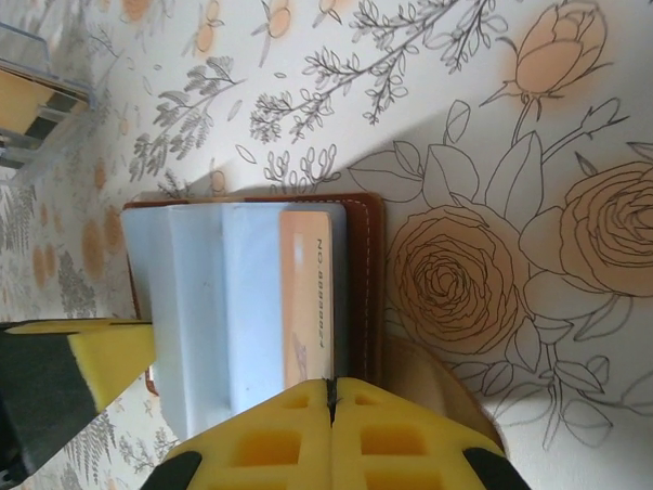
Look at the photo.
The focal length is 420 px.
| depth to pixel <305, 12> | 5.3 inches. |
| pixel <113, 411> observed depth | 11.1 inches. |
| deeper of pixel <248, 443> and pixel <116, 172> | Pixel <116, 172>. |
| farther one between pixel <585, 85> and pixel <341, 104> | Pixel <341, 104>. |
